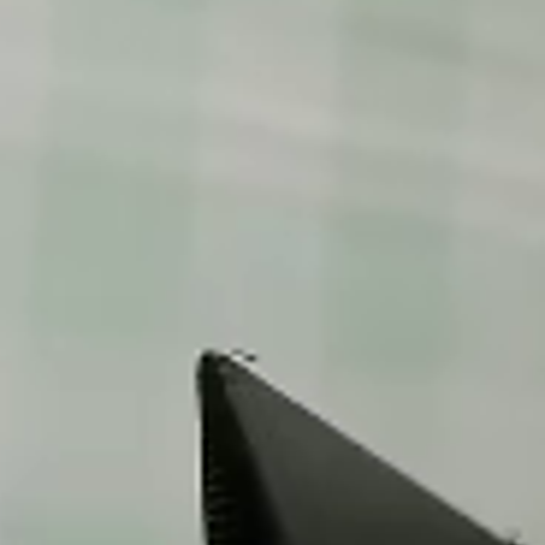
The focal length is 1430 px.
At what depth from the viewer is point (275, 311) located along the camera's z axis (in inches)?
13.95

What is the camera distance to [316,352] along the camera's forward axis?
1.183ft

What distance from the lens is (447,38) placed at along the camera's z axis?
0.378m

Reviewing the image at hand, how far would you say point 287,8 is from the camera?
354mm

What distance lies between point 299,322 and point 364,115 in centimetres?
5.6

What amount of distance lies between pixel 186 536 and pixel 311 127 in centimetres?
10.5

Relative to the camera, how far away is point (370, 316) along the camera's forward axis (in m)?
0.368

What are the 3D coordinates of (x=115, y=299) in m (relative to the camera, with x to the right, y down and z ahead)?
(-0.037, 0.006, 0.333)

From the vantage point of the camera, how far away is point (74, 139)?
326 millimetres

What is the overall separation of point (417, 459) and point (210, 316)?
0.070 metres

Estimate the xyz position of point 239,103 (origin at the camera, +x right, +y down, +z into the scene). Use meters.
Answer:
(-0.008, -0.041, 0.348)

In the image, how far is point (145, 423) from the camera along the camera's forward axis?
33.7cm

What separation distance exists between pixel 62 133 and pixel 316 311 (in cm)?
8.1

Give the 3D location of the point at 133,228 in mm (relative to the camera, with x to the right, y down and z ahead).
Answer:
(-33, -10, 335)

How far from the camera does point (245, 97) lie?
13.72 inches

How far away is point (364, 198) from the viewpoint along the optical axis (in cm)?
36.6

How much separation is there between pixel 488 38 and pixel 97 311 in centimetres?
13.3

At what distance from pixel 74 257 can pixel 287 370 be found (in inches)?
2.49
